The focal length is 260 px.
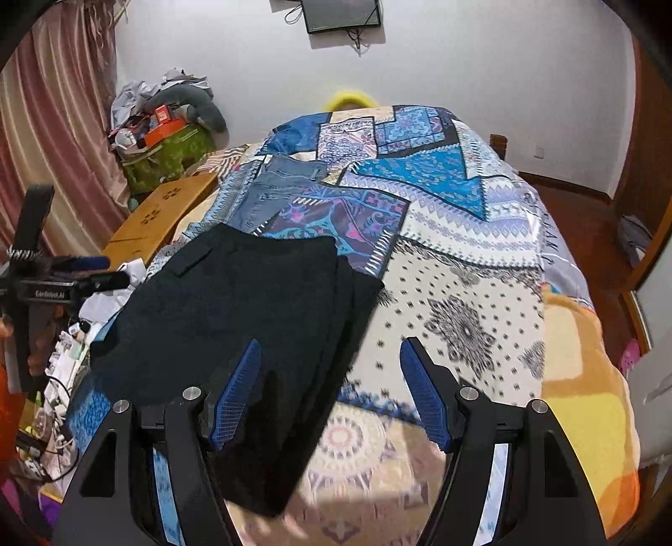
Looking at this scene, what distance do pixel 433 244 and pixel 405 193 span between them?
0.319ft

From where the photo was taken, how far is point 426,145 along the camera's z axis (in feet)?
1.857

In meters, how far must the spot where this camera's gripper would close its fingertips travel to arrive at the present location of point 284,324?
0.071

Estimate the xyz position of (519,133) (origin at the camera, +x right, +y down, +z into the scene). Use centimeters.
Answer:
(121.2, -92.9, 111.1)

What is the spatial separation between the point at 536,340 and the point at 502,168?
1.248 feet

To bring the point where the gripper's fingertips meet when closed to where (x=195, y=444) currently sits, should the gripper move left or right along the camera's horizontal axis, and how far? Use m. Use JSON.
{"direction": "left", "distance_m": 0.036}

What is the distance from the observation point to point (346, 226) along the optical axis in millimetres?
373

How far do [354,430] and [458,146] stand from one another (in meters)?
0.624

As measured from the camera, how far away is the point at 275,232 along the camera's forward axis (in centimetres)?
36.7

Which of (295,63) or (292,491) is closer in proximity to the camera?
(292,491)

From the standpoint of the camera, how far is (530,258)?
0.298m

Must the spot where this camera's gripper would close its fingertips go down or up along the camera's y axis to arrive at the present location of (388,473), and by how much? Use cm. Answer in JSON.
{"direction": "down", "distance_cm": 8.5}

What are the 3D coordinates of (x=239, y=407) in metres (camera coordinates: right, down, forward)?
(-0.032, 0.046, 0.081)

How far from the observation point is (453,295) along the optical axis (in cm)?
28.6

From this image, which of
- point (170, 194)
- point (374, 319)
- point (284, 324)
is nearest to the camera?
point (284, 324)

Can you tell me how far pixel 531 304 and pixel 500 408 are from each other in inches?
10.96

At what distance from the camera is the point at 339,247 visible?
334mm

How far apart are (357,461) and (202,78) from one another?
197.7 cm

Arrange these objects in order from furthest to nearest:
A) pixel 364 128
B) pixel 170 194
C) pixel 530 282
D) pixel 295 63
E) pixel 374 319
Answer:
pixel 295 63
pixel 170 194
pixel 364 128
pixel 530 282
pixel 374 319

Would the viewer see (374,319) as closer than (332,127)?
Yes

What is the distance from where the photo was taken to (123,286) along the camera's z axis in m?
0.188

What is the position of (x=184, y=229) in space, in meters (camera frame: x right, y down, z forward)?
(-0.343, -0.118, 0.536)

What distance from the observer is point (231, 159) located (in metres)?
0.970

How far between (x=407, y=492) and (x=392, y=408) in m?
0.065

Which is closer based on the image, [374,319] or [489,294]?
[374,319]

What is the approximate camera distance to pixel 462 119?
118.7cm

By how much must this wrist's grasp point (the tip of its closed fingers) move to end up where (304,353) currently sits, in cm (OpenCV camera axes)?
(-1.8, 1.5, 4.7)
